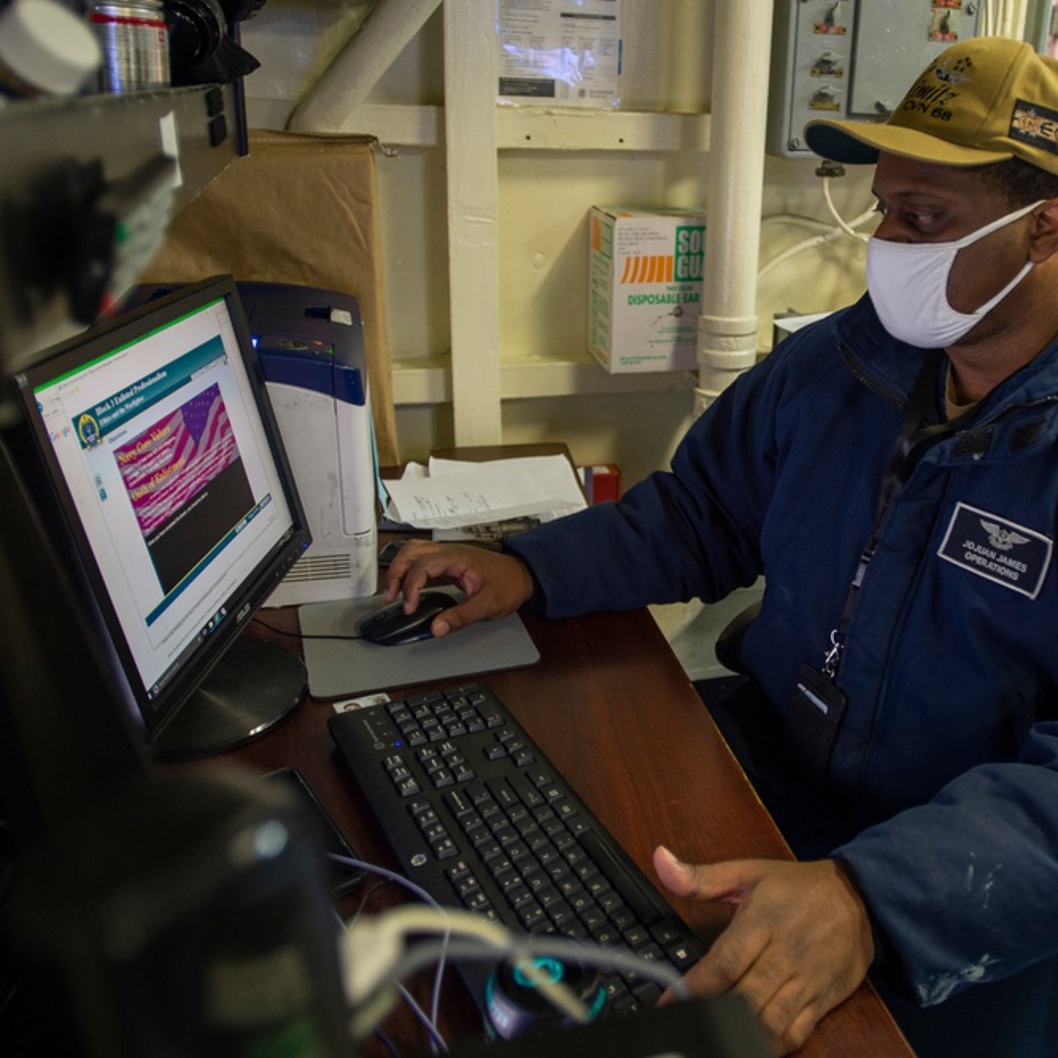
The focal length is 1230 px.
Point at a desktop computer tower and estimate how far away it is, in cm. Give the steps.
Location: (320, 432)
Edges: (301, 286), (345, 598)
Size in the image = sqrt((345 - 301)**2 + (598 - 286)**2) = 315 px
Real size ~ 33.8 cm
Distance from the camera = focal length * real size / size in the image = 1230 * 33.8 / 315 = 132.0 cm
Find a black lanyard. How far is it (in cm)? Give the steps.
Location: (890, 486)
Edges: (826, 677), (941, 353)
Size in the image = sqrt((941 - 826)**2 + (677 - 353)**2) = 344 px
Real size ~ 35.3 cm
Distance from the camera = focal length * real size / size in the image = 1230 * 35.3 / 344 = 126.2 cm
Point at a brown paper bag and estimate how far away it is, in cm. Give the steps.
Location: (294, 237)
Edges: (234, 161), (396, 463)
Size in the image = sqrt((396 - 234)**2 + (463 - 161)**2) = 343 px
Real size ~ 43.6 cm
Distance from the camera = focal length * real size / size in the image = 1230 * 43.6 / 343 = 156.3 cm
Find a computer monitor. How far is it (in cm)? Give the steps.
Location: (177, 510)
Edges: (139, 310), (220, 749)
Size in the image = sqrt((220 - 139)**2 + (749 - 310)**2) = 446 px
Real size ~ 38.0 cm
Distance from the camera = focal length * real size / size in the image = 1230 * 38.0 / 446 = 104.8 cm
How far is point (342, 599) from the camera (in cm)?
136.7
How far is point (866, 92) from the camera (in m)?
1.781
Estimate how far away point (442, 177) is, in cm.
177.4
